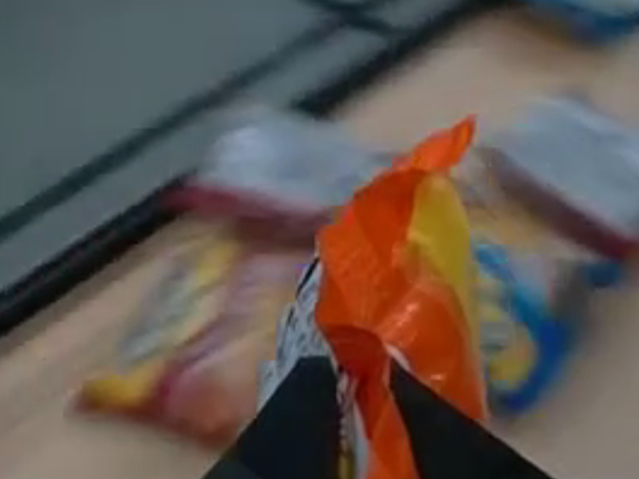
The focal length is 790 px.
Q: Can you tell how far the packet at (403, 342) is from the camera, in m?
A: 0.108 m.
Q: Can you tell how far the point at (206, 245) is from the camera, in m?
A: 0.518 m.
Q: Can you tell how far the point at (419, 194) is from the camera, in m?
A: 0.135 m.
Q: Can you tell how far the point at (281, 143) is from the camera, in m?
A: 0.546 m.
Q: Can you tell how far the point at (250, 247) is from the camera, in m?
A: 0.519 m.
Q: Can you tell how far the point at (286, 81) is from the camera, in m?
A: 2.177 m.
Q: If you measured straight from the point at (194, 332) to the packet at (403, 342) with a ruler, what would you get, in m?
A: 0.364 m.
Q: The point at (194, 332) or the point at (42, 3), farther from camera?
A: The point at (42, 3).
